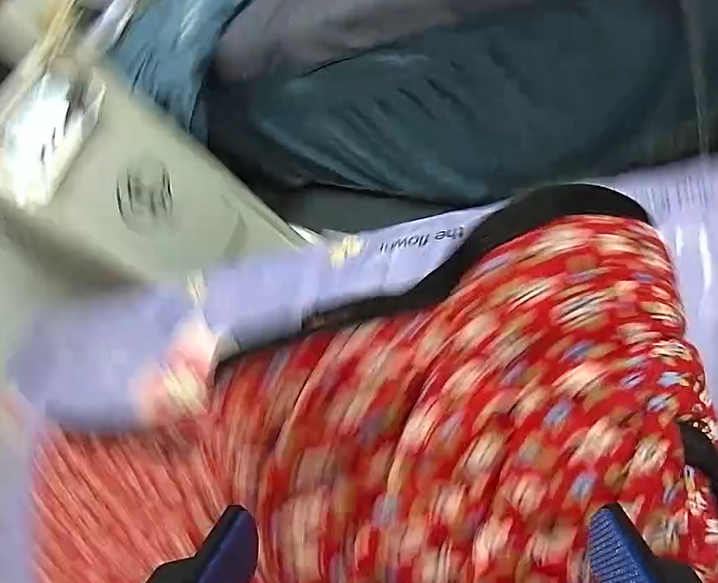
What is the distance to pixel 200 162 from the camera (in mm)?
1112

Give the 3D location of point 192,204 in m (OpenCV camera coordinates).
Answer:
(-0.371, -0.201, 1.116)

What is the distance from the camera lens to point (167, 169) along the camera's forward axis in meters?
1.066

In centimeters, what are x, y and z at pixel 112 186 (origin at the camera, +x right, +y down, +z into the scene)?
(-52.0, -23.7, 100.3)

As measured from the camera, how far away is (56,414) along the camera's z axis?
68.8cm

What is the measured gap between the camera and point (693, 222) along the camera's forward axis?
0.260 m

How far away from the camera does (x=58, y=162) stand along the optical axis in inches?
37.82

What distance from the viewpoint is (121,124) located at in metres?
0.996

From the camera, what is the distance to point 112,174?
3.284 feet

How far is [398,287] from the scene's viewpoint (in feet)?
1.206

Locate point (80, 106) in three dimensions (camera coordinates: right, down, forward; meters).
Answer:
(-0.607, -0.419, 0.969)

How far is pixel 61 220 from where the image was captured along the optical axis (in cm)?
95.3
